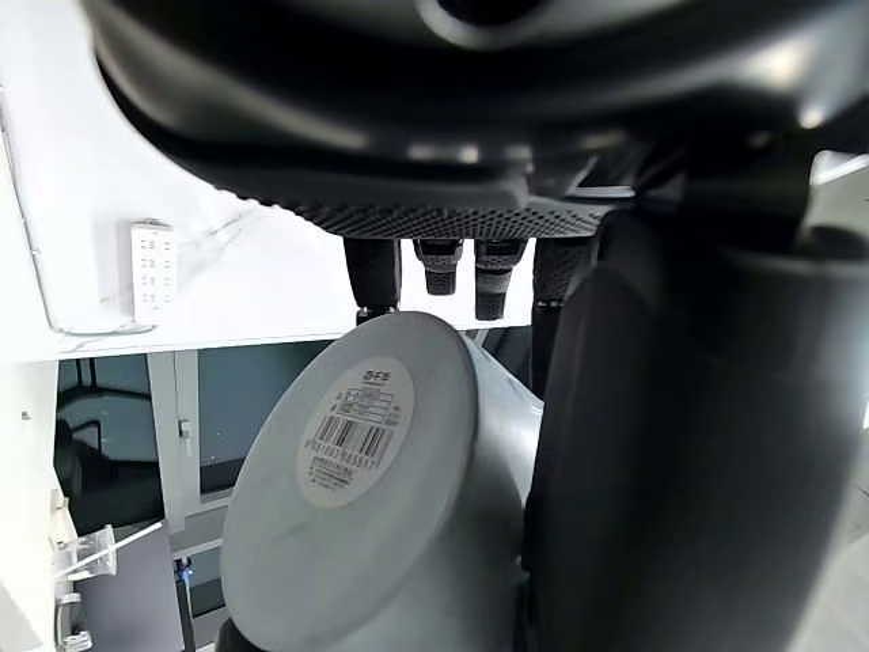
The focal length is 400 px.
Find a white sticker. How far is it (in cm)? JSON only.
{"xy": [357, 428], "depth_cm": 8.5}
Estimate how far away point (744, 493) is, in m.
0.048
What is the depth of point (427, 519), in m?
0.064
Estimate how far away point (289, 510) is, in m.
0.084
